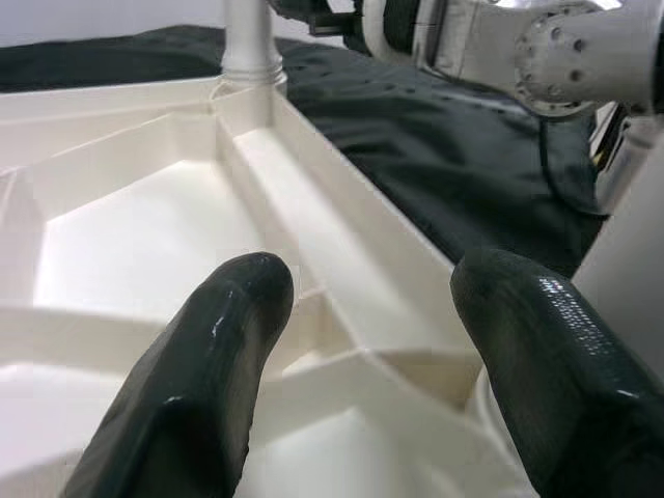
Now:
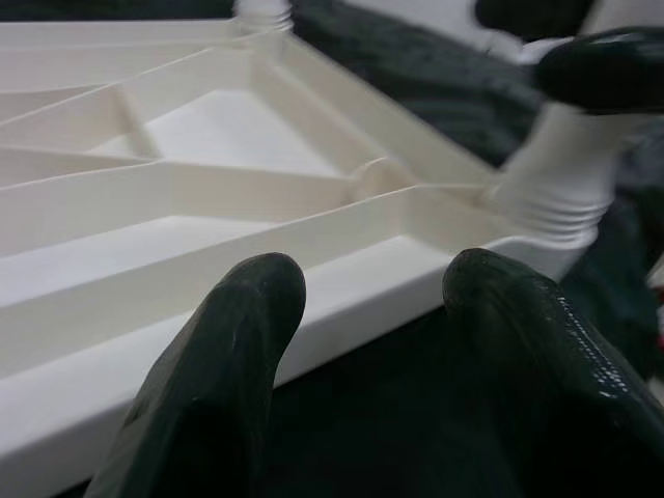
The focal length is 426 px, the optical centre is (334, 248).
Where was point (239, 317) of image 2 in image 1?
on the gripper
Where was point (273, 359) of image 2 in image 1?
on the gripper
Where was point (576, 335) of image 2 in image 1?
on the gripper
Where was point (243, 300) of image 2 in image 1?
on the gripper
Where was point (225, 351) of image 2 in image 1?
on the gripper
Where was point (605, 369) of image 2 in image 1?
on the gripper
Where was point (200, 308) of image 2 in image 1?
on the gripper
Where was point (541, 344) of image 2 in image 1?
on the gripper
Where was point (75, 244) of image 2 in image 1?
out of view
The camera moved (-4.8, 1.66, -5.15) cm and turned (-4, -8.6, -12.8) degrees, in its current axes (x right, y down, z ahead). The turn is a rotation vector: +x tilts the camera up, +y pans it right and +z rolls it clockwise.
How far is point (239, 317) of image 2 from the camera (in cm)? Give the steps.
Same point in image 1: it moves with the camera, so can't triangulate
Estimated depth ≈ 6.8 cm
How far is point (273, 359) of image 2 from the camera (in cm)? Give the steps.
Same point in image 1: it moves with the camera, so can't triangulate
Estimated depth ≈ 8.1 cm
